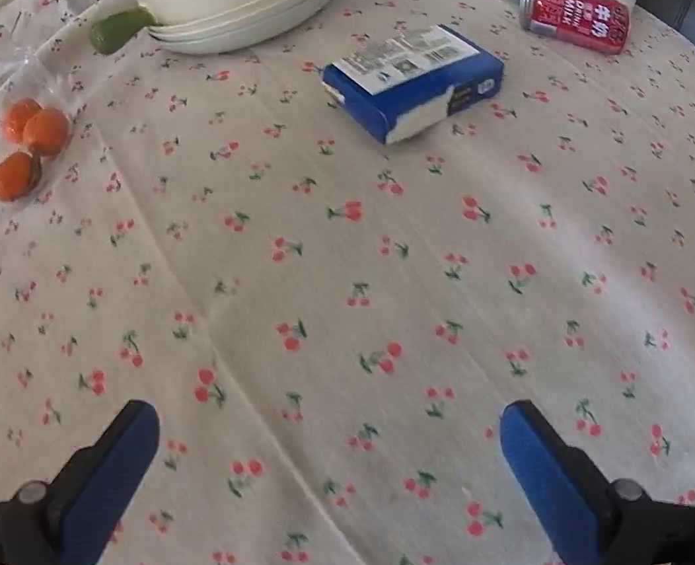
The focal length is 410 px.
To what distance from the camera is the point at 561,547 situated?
0.213ft

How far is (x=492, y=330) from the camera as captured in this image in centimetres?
17.0

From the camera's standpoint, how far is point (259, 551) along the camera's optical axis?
0.450 feet

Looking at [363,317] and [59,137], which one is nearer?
[363,317]

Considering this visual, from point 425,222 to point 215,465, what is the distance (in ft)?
0.483

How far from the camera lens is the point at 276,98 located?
0.778 ft

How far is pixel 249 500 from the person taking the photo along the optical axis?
14.6 cm

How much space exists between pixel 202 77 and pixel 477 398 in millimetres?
266

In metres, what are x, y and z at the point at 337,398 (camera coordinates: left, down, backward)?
(0.004, 0.048, -0.163)

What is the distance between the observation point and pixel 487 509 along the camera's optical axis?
0.458 feet

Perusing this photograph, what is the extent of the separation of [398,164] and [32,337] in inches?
9.03

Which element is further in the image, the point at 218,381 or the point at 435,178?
the point at 435,178

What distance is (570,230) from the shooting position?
0.591 feet

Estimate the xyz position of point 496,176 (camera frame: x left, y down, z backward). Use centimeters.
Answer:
(-7.8, -5.5, -19.8)

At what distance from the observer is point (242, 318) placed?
179mm

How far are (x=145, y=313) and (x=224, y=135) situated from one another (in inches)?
4.56

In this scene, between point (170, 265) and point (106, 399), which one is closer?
point (106, 399)

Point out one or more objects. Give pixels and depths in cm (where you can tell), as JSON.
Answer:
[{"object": "clear bag", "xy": [28, 139]}, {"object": "can", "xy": [576, 12], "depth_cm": 21.6}, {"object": "carton", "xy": [411, 81], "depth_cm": 19.4}]
